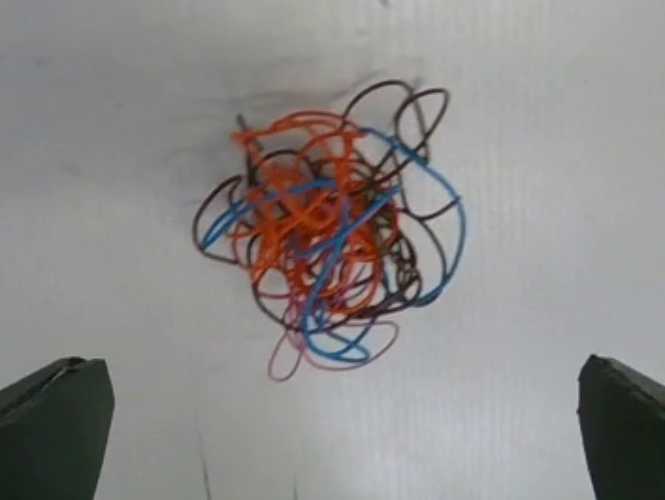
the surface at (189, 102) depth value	0.296 m
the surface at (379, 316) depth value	0.327 m
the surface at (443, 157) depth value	0.322 m
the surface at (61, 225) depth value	0.308 m
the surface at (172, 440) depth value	0.359 m
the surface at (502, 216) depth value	0.338 m
